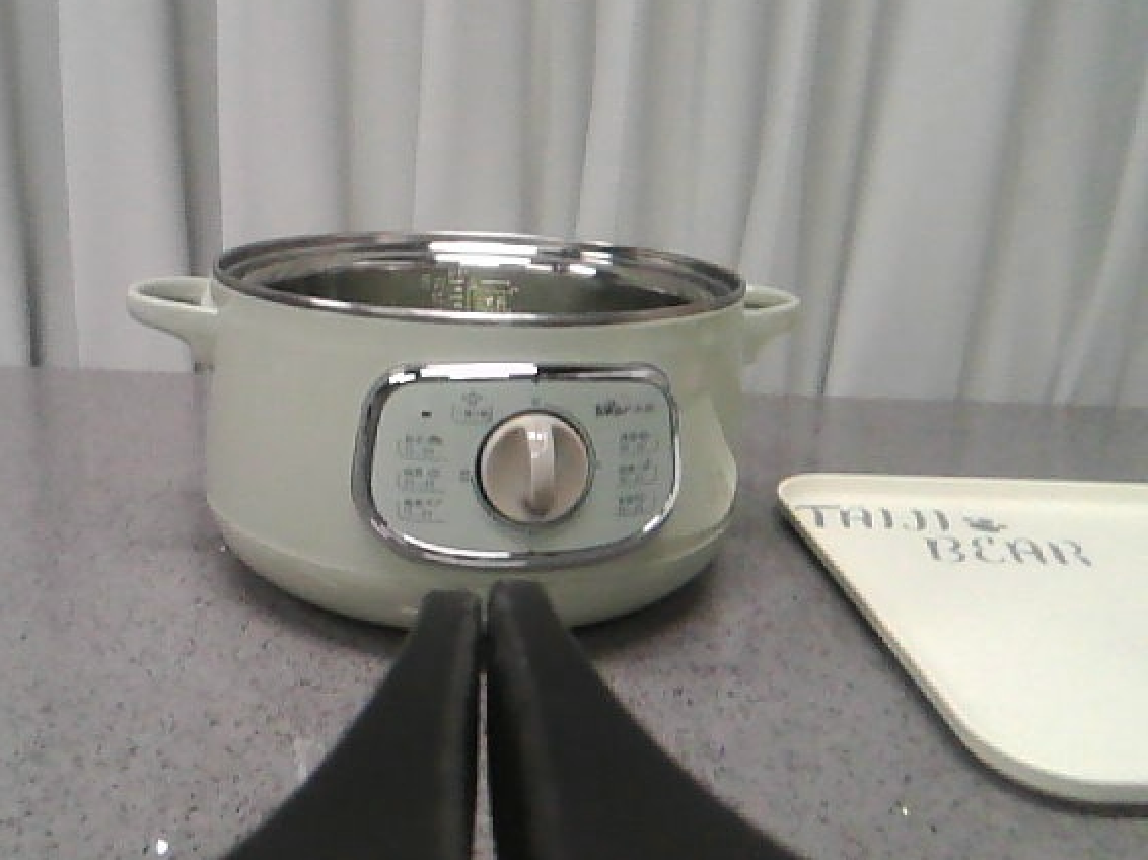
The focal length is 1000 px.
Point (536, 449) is 96 millimeters above the counter.
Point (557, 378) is 118 millimeters above the counter.
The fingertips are 145 millimeters off the counter.
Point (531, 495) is 79 millimeters above the counter.
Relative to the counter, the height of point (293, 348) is 120 millimeters.
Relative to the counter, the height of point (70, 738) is 0 millimeters.
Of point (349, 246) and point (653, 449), point (349, 246) is higher.
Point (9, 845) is 0 millimeters above the counter.
